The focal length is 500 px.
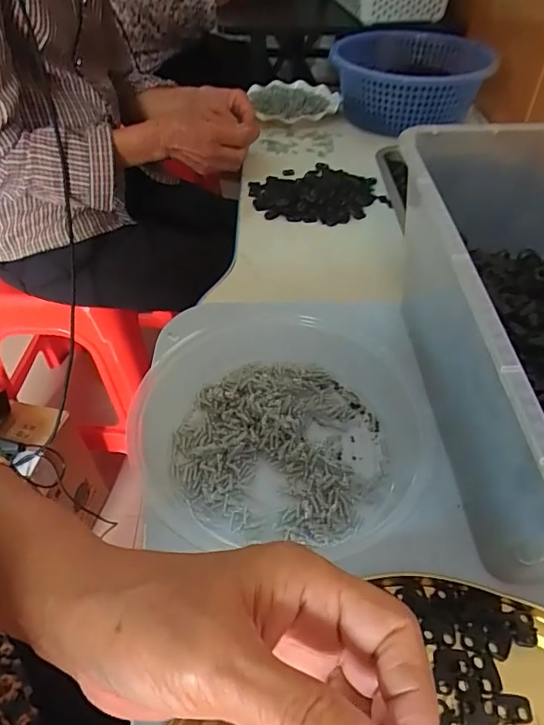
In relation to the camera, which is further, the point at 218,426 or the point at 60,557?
the point at 218,426

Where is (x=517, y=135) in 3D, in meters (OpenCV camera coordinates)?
(0.180, -0.166, 0.367)

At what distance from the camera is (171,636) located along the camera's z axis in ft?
0.505

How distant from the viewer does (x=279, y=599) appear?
171mm

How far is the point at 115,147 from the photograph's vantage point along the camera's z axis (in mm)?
678

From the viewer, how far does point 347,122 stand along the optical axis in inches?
34.82

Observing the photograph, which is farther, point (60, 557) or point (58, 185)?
point (58, 185)

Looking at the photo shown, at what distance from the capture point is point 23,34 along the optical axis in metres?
0.602

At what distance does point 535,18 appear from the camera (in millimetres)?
913

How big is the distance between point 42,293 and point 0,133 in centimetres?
24.5

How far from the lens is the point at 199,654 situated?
0.150 meters

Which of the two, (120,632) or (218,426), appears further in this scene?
(218,426)

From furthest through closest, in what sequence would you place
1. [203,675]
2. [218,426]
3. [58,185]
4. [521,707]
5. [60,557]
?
1. [58,185]
2. [218,426]
3. [521,707]
4. [60,557]
5. [203,675]

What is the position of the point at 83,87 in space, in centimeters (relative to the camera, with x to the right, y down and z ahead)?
(-27.3, -39.8, 72.6)

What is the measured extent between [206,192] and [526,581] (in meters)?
0.810

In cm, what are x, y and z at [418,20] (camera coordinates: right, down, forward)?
(29.8, -69.6, 102.1)

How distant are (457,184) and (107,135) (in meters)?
0.475

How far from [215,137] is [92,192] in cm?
18.6

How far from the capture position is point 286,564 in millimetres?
177

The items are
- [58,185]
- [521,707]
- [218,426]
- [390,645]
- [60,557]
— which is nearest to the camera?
[390,645]

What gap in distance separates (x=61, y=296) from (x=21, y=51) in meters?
0.330

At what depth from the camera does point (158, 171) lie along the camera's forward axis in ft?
2.963

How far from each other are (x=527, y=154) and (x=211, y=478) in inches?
13.29
